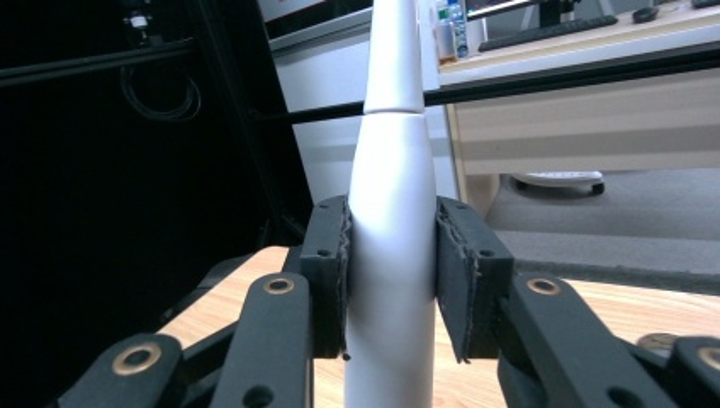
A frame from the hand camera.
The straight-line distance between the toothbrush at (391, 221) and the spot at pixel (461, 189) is 55.8 inches.
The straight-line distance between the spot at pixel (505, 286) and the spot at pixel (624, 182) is 80.0 inches.
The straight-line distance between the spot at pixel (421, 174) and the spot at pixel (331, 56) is 53.9 inches.
